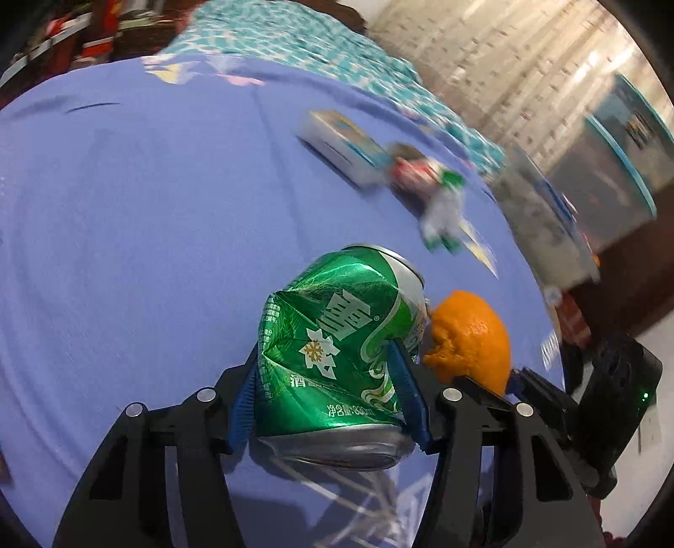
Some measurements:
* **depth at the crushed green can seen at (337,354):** 11 centimetres
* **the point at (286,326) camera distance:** 11 centimetres
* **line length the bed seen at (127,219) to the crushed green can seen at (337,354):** 15 centimetres
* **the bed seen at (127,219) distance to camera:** 12 centimetres
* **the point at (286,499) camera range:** 10 centimetres
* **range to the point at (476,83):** 103 centimetres
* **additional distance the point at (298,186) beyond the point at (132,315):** 10 centimetres
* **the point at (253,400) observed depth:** 9 centimetres
